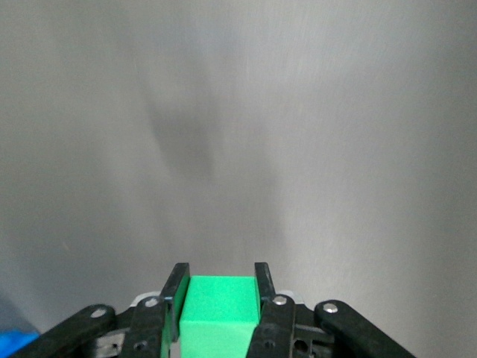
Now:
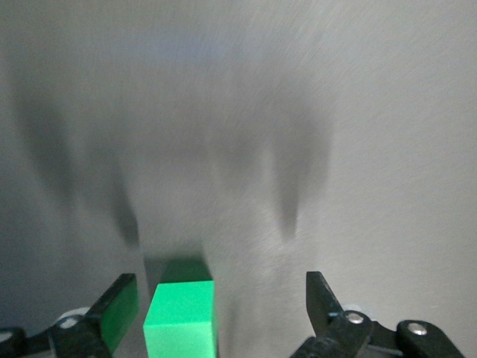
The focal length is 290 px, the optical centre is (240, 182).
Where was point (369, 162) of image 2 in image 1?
hidden
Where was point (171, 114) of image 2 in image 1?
hidden
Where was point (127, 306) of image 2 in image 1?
on the gripper
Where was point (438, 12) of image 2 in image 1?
[302, 255]
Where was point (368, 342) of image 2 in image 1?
on the gripper
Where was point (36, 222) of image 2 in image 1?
out of view
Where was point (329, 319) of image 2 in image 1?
on the gripper
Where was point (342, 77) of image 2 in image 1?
hidden
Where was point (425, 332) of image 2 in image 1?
on the gripper
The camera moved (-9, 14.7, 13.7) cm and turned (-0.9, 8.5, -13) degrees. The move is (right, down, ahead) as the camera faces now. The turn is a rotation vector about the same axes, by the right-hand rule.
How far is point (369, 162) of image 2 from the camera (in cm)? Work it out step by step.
In image 1: hidden, so can't triangulate
Depth by eye ≈ 15.5 cm
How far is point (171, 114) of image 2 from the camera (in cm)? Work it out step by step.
In image 1: hidden, so can't triangulate
Depth by eye ≈ 14.4 cm
